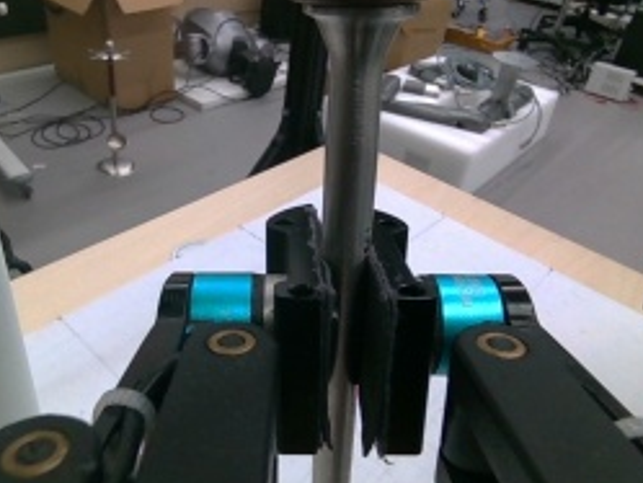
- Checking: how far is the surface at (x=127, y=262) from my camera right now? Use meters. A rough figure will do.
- Roughly 0.53 meters from the viewpoint.
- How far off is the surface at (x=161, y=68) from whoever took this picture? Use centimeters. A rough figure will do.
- Depth: 228 centimeters.
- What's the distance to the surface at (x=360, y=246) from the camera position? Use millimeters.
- Depth: 92 millimeters.
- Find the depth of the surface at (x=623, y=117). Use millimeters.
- I'd estimate 3002 millimeters.
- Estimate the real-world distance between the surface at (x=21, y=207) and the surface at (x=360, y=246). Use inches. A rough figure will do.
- Straight line: 71 inches.
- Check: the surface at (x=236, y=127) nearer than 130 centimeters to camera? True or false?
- False
